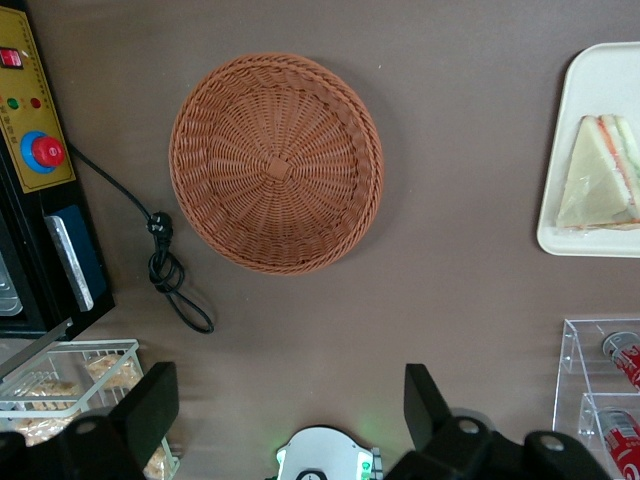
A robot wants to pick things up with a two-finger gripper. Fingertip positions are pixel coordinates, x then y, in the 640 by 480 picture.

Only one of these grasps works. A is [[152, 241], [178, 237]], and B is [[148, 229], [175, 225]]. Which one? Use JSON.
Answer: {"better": "B", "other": "slips"}

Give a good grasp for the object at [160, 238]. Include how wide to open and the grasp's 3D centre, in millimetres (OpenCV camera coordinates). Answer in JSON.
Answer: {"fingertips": [[143, 228], [180, 232]], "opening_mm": 64, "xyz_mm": [-255, -24, 611]}

